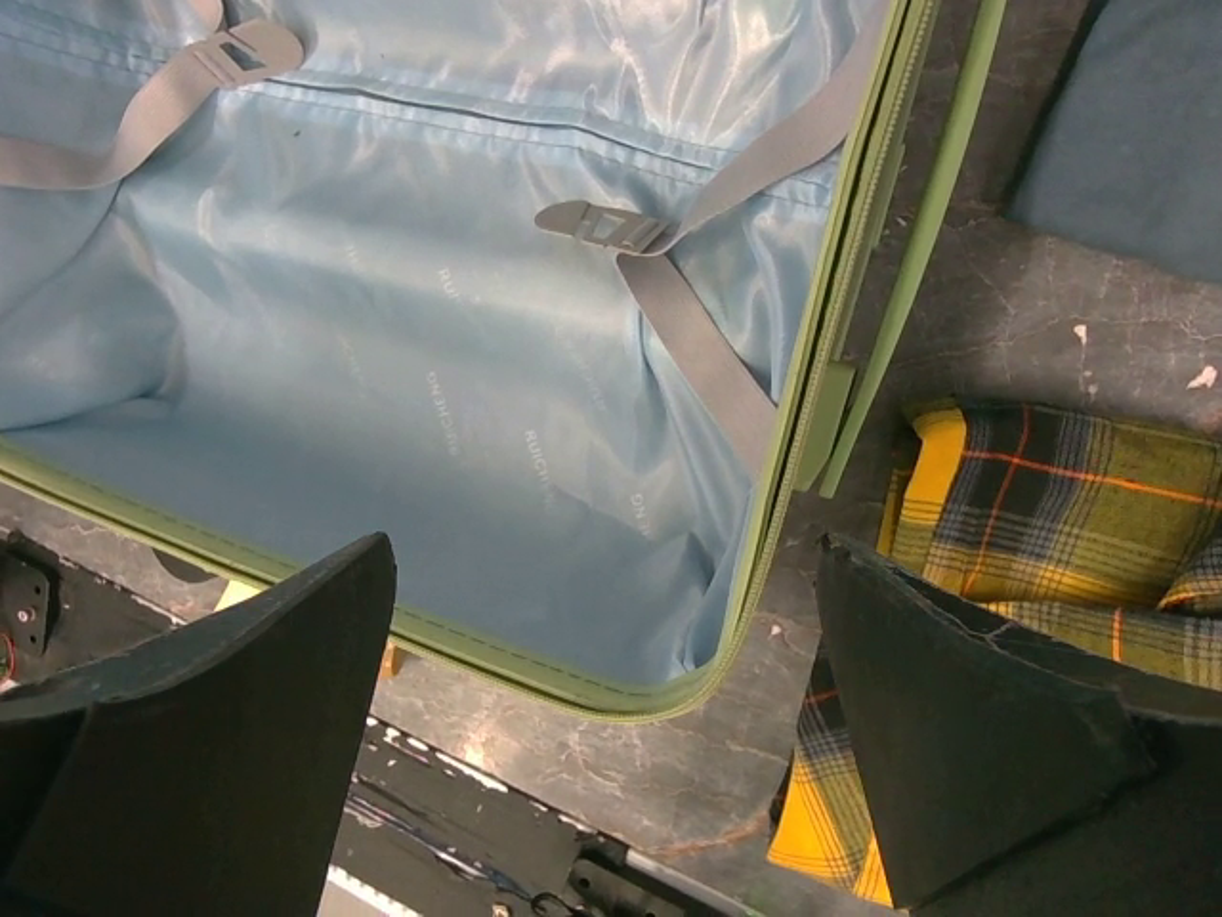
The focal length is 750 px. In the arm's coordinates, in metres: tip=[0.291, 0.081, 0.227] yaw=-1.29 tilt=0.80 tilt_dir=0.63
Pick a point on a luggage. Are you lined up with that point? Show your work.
Luggage: pixel (409, 272)
Going straight down, the gripper lands at: (729, 451)
Error right in the image ~ -0.168 m
Error up in the image ~ 0.077 m
Image right, in the arm's axes = (cos(yaw), sin(yaw)) = (cos(-1.29), sin(-1.29)) = (0.277, -0.961)
Image up, in the arm's axes = (-sin(yaw), cos(yaw)) = (0.961, 0.277)
Move = error right * image right + error up * image up = -0.168 * (0.277, -0.961) + 0.077 * (0.961, 0.277) = (0.027, 0.183) m
Goal = tip + move = (0.291, 0.081) + (0.027, 0.183) = (0.318, 0.264) m
Length of the move = sqrt(0.027**2 + 0.183**2) = 0.185 m
Lined up (within 0.02 m)? 0.185 >= 0.02, so no
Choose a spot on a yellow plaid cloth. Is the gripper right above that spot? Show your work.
Yellow plaid cloth: pixel (1066, 520)
Going straight down, the gripper lands at: (729, 451)
Error right in the image ~ 0.127 m
Error up in the image ~ -0.026 m
Image right, in the arm's axes = (cos(yaw), sin(yaw)) = (cos(-1.29), sin(-1.29)) = (0.277, -0.961)
Image up, in the arm's axes = (-sin(yaw), cos(yaw)) = (0.961, 0.277)
Move = error right * image right + error up * image up = 0.127 * (0.277, -0.961) + (-0.026) * (0.961, 0.277) = (0.010, -0.129) m
Goal = tip + move = (0.291, 0.081) + (0.010, -0.129) = (0.301, -0.048) m
Length of the move = sqrt(0.010**2 + (-0.129)**2) = 0.129 m
Lined up (within 0.02 m)? 0.129 >= 0.02, so no
